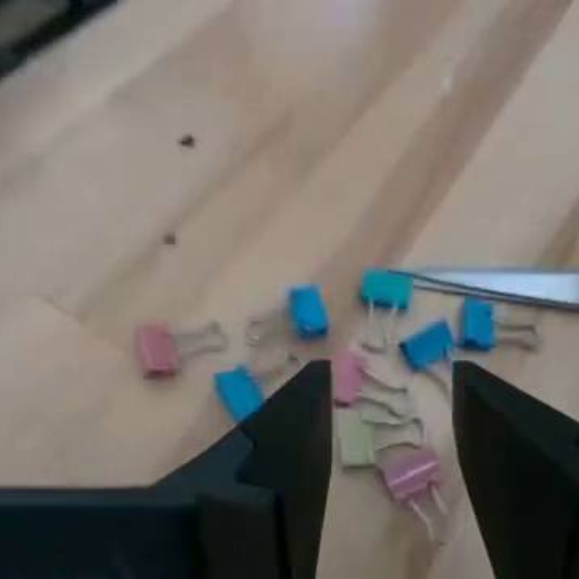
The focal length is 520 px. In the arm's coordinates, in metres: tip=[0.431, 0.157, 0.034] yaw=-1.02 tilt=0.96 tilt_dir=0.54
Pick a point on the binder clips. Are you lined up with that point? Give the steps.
Binder clips: at (353, 362)
Going straight down, the gripper lands at: (374, 438)
Offset right in the picture ≈ -0.006 m
Offset up in the picture ≈ 0.023 m
Picture right, in the arm's axes = (cos(yaw), sin(yaw)) = (cos(-1.02), sin(-1.02)) = (0.523, -0.852)
Picture up, in the arm's axes = (-sin(yaw), cos(yaw)) = (0.852, 0.523)
Move = offset right * picture right + offset up * picture up = -0.006 * (0.523, -0.852) + 0.023 * (0.852, 0.523) = (0.016, 0.017) m
Target = tip + move = (0.431, 0.157) + (0.016, 0.017) = (0.447, 0.174) m
Distance to move = sqrt(0.016^2 + 0.017^2) = 0.023 m
Lined up (within 0.02 m)? 0.023 >= 0.02, so no
